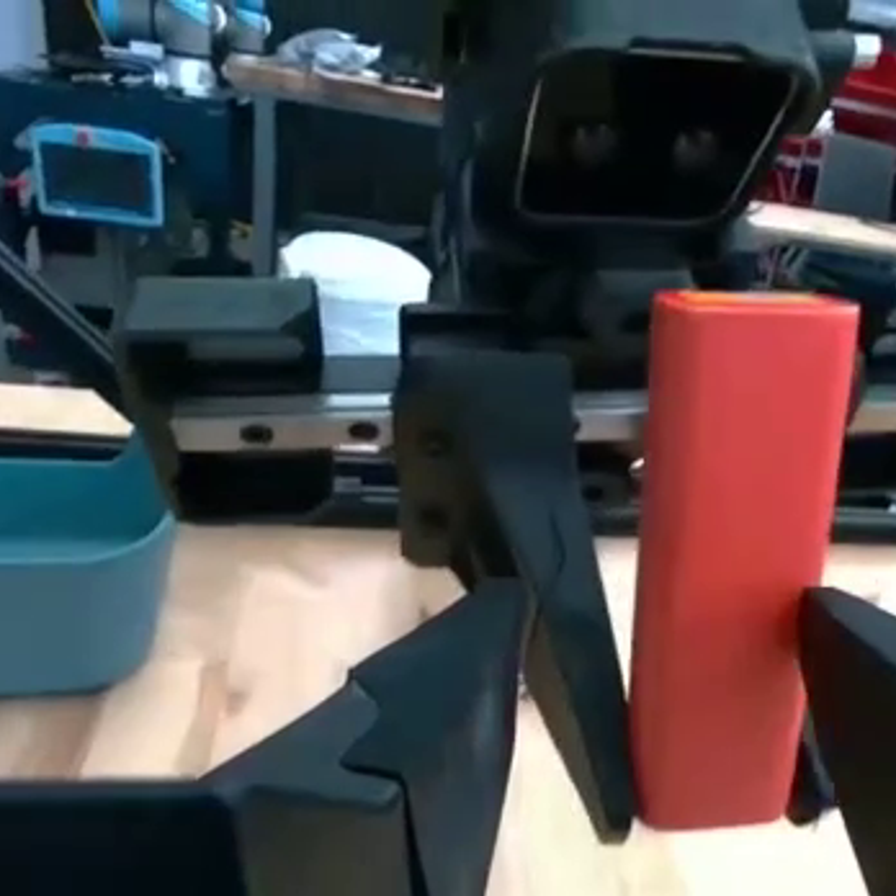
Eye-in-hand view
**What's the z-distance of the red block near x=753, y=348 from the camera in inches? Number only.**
3.9

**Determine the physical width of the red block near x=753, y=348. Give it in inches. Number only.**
0.9

